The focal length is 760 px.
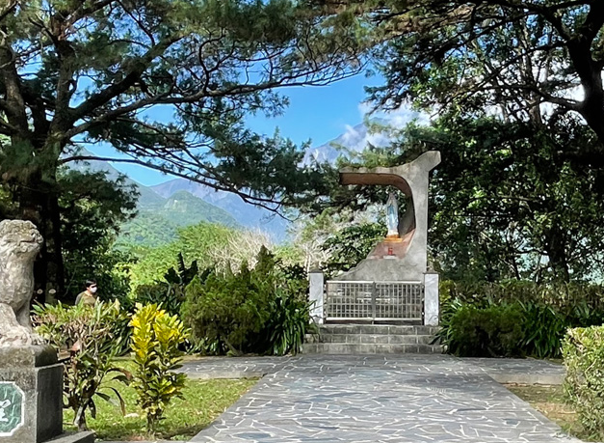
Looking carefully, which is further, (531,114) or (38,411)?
(531,114)

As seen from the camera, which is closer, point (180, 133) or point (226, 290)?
point (226, 290)

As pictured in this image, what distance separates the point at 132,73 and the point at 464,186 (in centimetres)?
801

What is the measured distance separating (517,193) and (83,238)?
11.0 meters

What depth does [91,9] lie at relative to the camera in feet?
42.8

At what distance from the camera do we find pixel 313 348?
12438 millimetres

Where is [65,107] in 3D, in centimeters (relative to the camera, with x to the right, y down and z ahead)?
(-456, -222, 1556)

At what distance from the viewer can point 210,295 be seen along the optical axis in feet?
39.4

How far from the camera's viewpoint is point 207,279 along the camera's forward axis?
12881 mm

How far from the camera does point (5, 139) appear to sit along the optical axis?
57.3ft

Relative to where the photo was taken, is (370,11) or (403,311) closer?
(370,11)

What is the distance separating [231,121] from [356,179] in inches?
106

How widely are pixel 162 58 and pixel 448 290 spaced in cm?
685

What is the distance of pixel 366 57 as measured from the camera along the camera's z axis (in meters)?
13.5

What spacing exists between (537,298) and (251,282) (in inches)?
221

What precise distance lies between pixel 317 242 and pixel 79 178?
459 inches

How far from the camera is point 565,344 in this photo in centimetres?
596

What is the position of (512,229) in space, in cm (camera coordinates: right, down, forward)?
(515, 19, 1815)

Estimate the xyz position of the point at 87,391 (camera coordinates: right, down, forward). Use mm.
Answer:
(-1531, 1226, 5685)

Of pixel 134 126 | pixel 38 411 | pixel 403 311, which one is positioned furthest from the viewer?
pixel 134 126

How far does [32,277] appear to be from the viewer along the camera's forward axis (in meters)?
4.73

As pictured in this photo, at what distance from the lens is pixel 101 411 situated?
23.9 ft

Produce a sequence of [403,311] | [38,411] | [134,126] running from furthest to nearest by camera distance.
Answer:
[134,126], [403,311], [38,411]
